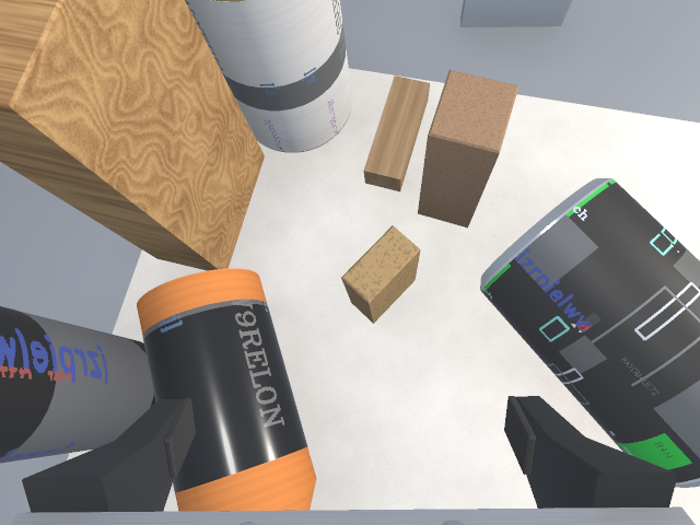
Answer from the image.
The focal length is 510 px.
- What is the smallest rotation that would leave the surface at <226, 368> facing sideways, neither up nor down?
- Approx. 67 deg.
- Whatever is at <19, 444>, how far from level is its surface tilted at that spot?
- Approx. 90 deg.
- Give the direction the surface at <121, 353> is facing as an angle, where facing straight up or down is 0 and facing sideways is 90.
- Approx. 90 deg.
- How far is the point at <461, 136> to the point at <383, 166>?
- Approx. 7.9 cm.
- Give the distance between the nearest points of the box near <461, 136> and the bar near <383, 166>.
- Approx. 1.3 cm.
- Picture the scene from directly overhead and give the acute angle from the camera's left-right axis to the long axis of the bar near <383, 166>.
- Approx. 73 deg.
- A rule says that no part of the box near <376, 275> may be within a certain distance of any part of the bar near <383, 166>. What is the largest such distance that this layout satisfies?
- Approx. 4.0 cm.
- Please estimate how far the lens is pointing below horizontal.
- Approx. 74 deg.
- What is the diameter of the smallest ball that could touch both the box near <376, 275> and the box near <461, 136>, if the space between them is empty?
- Approx. 3.0 cm.
